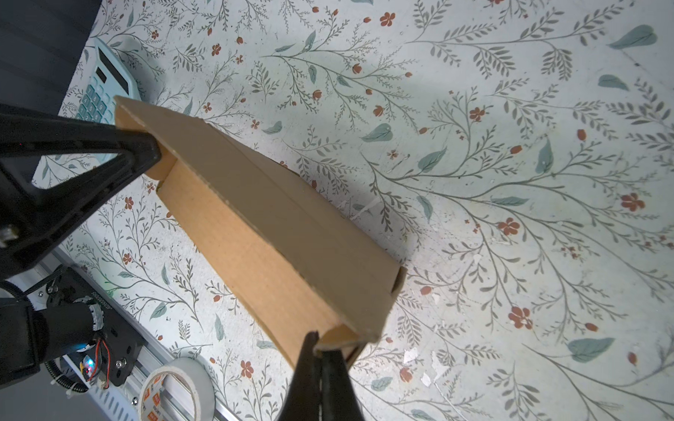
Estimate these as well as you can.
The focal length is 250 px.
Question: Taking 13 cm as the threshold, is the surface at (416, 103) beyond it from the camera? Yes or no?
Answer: yes

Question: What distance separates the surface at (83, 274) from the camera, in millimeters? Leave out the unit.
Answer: 381

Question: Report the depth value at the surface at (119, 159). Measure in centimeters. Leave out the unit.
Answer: 12.3

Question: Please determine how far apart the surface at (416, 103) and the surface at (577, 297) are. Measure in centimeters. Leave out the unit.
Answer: 21.7

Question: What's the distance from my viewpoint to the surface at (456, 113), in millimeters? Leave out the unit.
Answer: 258

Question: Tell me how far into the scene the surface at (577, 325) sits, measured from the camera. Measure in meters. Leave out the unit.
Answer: 0.225

